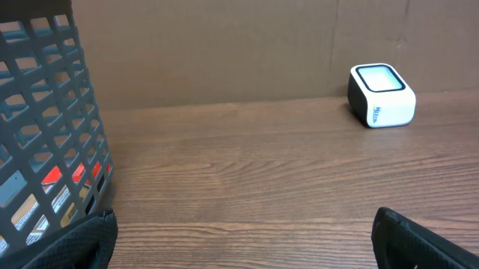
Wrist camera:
Left or right of the gripper: the grey basket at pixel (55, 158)?
Answer: Left.
how far is the grey basket in front of gripper along the direction its pointing
Use mm.
Answer: 108 millimeters.
